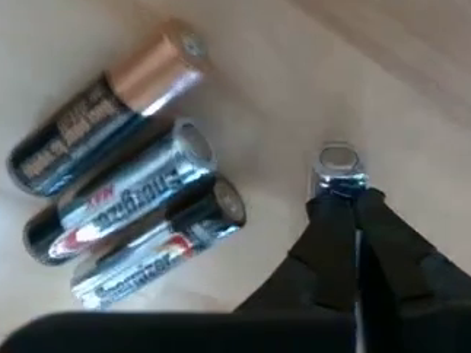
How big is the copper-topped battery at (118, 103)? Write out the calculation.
True size ≈ 4.8 cm
Opposite edges: (19, 186), (199, 37)
Size in pixels = √((199 − 19)² + (186 − 37)²) = 234 px
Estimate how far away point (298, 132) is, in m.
0.108
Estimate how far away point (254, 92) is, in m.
0.101
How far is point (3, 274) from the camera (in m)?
0.127
